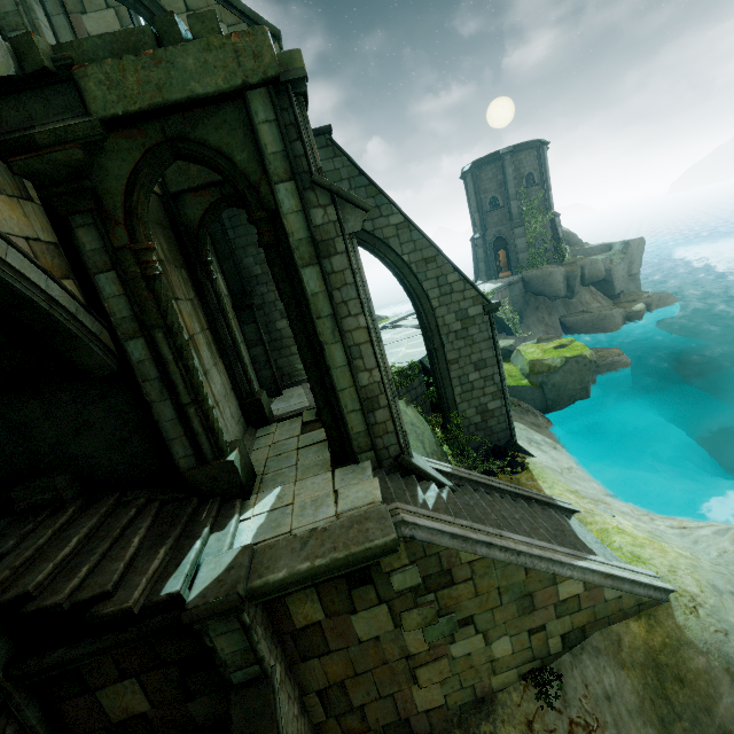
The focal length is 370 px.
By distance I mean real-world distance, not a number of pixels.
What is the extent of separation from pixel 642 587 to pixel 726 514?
6013 millimetres

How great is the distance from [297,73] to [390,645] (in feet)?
31.8

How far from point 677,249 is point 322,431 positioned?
293ft

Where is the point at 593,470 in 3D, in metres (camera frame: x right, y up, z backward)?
(8.26, -3.78, -13.38)

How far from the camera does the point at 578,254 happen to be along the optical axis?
33.4 metres

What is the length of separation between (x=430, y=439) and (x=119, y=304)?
28.5 ft

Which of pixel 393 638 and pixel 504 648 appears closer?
pixel 393 638

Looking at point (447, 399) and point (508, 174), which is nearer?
point (447, 399)

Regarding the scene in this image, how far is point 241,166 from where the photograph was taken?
6312 millimetres

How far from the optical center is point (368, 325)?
7.20 m

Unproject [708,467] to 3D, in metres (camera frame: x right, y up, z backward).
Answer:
(13.92, -4.09, -14.97)

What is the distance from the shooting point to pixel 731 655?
6277 mm

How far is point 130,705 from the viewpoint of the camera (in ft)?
17.9

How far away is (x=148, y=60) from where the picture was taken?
566 centimetres

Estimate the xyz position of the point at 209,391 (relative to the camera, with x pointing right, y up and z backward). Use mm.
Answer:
(-3864, -604, -8992)

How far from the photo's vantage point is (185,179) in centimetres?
963

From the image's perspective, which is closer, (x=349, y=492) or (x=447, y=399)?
(x=349, y=492)

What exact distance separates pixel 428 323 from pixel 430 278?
141cm

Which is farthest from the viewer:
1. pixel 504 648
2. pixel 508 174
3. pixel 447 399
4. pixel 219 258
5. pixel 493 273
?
pixel 493 273

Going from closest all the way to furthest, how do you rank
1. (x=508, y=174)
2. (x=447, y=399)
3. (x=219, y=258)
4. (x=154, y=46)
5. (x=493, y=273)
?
1. (x=154, y=46)
2. (x=447, y=399)
3. (x=219, y=258)
4. (x=508, y=174)
5. (x=493, y=273)

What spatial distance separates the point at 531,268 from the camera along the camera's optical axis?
29797 millimetres

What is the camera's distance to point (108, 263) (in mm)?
6281

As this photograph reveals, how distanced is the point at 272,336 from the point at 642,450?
635 inches
